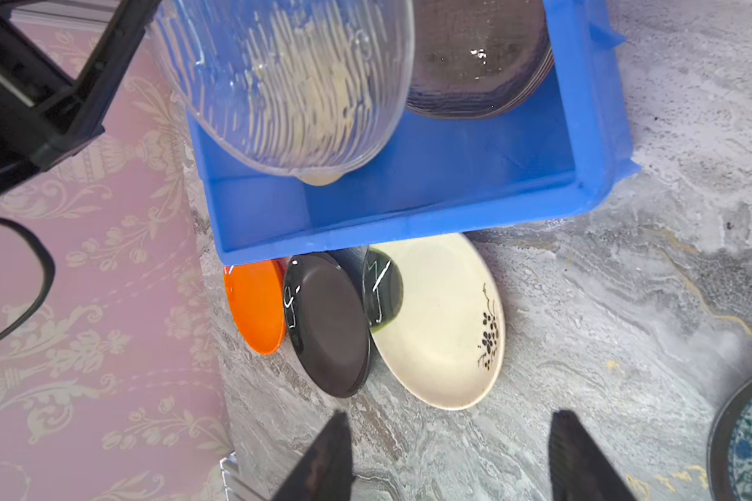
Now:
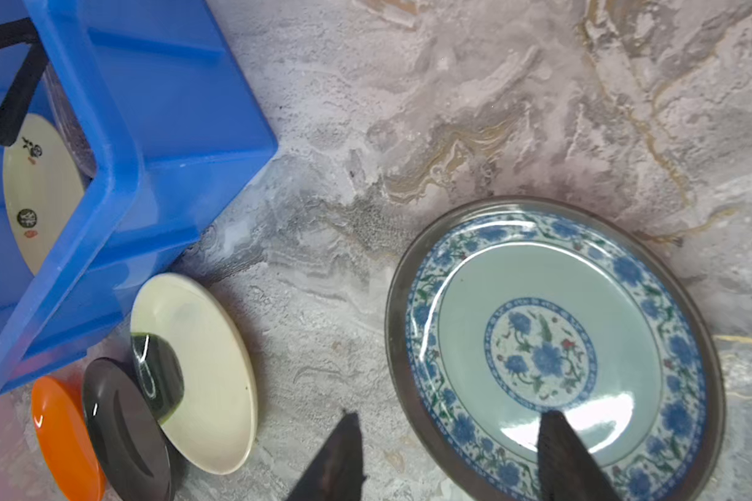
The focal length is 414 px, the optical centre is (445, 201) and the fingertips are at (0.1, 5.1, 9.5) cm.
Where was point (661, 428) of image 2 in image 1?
out of view
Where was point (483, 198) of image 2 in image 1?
out of view
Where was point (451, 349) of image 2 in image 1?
out of view
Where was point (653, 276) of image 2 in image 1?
out of view
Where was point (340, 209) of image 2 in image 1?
[689, 250]
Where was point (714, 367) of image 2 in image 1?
out of view
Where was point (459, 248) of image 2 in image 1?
out of view
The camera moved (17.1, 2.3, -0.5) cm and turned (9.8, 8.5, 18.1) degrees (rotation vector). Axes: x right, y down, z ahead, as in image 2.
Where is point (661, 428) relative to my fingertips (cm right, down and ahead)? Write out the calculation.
Match in image 1: out of view, so can't triangulate
Estimated depth ≈ 17.5 cm
Right of the camera ≈ 9.1 cm
Down from the camera ≈ 9.0 cm
From the fingertips = (right, down, depth) - fingertips = (9.1, 9.0, 17.5) - (0.1, 5.1, 9.5) = (9.0, 3.9, 8.0) cm
If I closed now, would that point be between the fingertips? no
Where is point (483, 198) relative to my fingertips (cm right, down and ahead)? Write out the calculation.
Match in image 1: out of view, so can't triangulate
Estimated depth ≈ 19.3 cm
Right of the camera = (x - centre x) * depth / focal length = (483 - 445) * 19.3 / 414 = 1.8 cm
Down from the camera = (y - centre y) * depth / focal length = (198 - 201) * 19.3 / 414 = -0.1 cm
From the fingertips = (right, down, depth) - fingertips = (1.8, -0.1, 19.3) - (0.1, 5.1, 9.5) = (1.7, -5.2, 9.8) cm
If I closed now, would that point be between the fingertips? no
